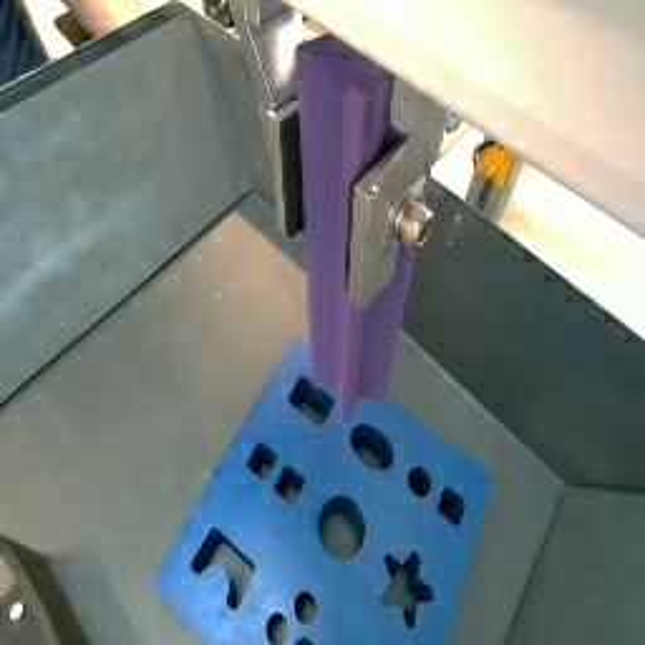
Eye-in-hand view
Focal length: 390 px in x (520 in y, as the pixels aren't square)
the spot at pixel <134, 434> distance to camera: 440 mm
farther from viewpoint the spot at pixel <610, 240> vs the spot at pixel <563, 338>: the spot at pixel <610, 240>
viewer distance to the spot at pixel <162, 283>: 532 mm
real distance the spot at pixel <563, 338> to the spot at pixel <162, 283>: 475 mm
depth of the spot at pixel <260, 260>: 552 mm
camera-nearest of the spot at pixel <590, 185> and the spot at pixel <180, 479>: the spot at pixel <590, 185>
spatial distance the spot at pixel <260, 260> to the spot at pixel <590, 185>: 506 mm
